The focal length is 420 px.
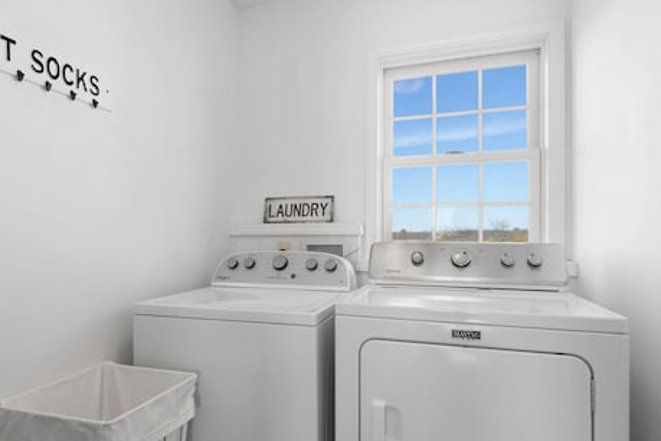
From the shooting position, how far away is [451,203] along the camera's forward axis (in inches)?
90.6

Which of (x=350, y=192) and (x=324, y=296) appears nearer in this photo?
(x=324, y=296)

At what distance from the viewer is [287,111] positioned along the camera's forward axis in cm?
244

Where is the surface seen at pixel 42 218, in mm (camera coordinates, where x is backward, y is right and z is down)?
(-1248, -899, -6)

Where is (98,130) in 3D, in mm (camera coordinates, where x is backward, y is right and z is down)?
(-1479, -839, -323)

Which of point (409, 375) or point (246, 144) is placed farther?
point (246, 144)

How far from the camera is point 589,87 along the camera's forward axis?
72.3 inches

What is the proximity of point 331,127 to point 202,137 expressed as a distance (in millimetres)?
700

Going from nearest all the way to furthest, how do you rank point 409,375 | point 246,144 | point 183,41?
point 409,375 → point 183,41 → point 246,144

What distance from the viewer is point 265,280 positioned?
1977 mm

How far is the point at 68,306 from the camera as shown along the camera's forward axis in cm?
132

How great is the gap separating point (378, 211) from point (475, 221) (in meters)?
0.50

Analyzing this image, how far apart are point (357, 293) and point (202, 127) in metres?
1.19

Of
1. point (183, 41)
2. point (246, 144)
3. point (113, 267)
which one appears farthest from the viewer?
point (246, 144)

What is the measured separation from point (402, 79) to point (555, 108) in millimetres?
762

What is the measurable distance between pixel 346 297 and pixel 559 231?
116cm

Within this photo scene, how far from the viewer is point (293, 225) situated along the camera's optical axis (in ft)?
7.49

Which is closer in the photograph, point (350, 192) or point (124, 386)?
point (124, 386)

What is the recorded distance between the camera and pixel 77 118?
4.57ft

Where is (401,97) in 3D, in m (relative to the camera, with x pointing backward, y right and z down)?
(-2.41, 0.38, -0.67)

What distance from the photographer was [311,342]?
1306mm

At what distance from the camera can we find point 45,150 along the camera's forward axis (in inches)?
50.0

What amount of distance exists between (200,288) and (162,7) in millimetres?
1283
